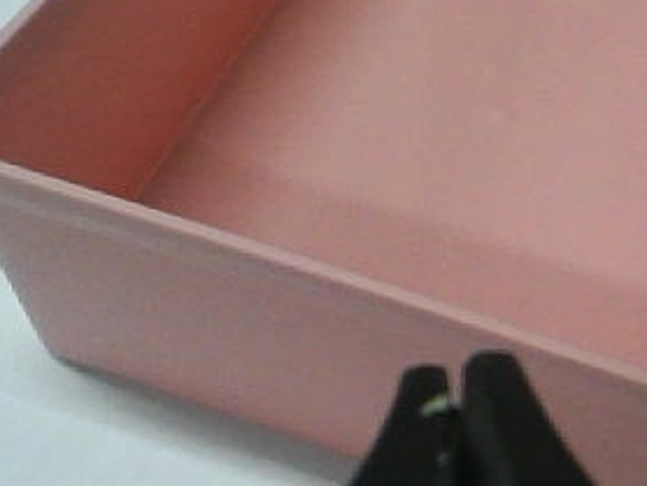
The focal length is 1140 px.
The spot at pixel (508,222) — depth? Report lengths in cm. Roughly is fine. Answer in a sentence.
The spot at pixel (508,222) sits 40 centimeters from the camera.
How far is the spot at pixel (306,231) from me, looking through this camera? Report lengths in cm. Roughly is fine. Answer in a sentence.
The spot at pixel (306,231) appears at a camera distance of 40 centimeters.
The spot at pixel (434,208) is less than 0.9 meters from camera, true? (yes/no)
Yes
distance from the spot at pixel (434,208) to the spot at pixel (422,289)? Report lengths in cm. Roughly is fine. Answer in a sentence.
The spot at pixel (434,208) and the spot at pixel (422,289) are 4 centimeters apart.
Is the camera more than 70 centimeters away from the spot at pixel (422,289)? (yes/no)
No
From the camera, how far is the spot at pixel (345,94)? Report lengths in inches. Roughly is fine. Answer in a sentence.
The z-distance from the camera to the spot at pixel (345,94) is 17 inches.
